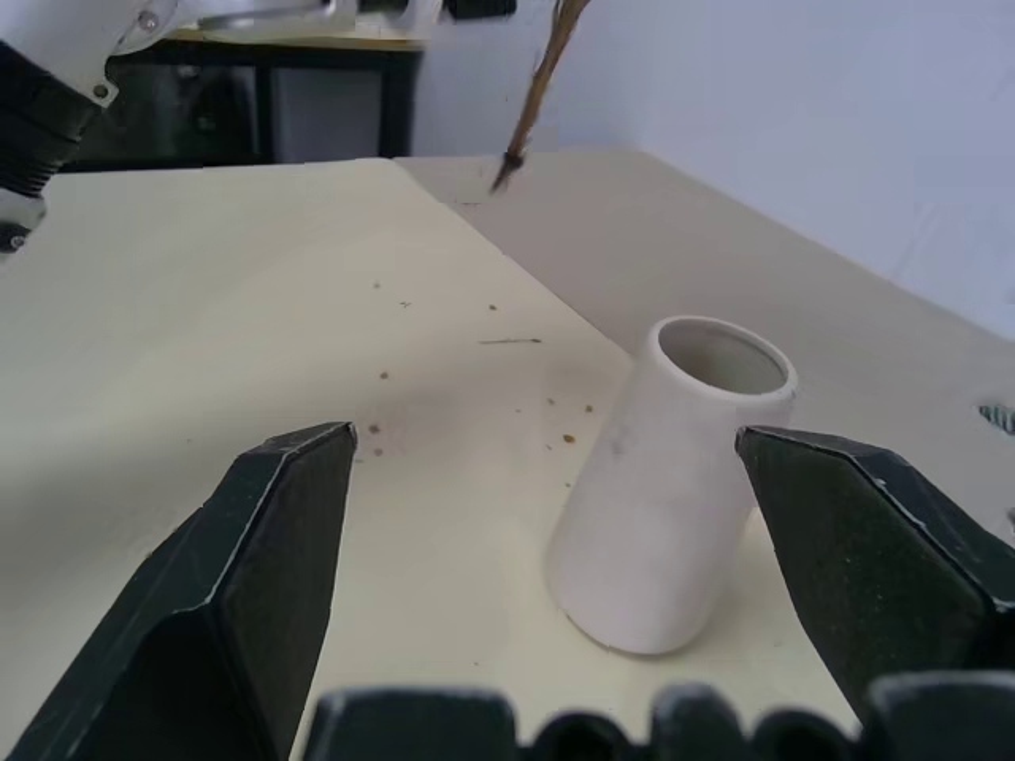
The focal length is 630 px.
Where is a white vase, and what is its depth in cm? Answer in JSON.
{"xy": [646, 538], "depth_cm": 24.8}
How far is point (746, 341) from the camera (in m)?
0.240
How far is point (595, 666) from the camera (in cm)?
27.6
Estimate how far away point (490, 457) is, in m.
0.372
